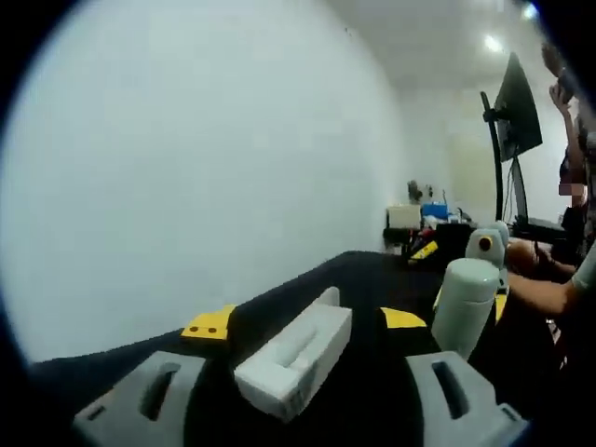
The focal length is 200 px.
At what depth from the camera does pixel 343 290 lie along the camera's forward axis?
0.456 metres

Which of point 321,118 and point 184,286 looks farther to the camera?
point 321,118

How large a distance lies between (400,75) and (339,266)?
2.539 meters

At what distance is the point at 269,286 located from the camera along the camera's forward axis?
49.2cm

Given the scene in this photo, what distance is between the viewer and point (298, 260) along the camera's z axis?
57.8 centimetres

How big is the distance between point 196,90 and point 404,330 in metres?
0.493

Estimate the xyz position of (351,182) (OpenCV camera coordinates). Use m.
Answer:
(0.217, -0.179, 0.832)

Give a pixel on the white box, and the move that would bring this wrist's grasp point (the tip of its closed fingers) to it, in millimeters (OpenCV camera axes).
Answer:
[296,352], offset (-3, 91, 60)

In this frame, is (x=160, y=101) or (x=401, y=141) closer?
(x=160, y=101)

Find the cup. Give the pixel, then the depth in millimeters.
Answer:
[462,291], 113 millimeters

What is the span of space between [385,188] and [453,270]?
1.193 metres

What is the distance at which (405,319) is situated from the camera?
0.083 metres

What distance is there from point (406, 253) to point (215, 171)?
591 millimetres

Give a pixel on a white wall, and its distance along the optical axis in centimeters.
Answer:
(186, 168), 32.3 centimeters

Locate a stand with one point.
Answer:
[496, 158]

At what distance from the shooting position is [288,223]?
1.781 ft

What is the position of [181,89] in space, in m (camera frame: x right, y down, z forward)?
(-0.248, -0.275, 0.283)

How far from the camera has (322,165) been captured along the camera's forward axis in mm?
662

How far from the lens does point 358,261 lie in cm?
64.8

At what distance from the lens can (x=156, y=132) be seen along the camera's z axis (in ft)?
0.869

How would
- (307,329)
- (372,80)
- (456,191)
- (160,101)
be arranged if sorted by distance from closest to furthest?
(307,329)
(160,101)
(372,80)
(456,191)
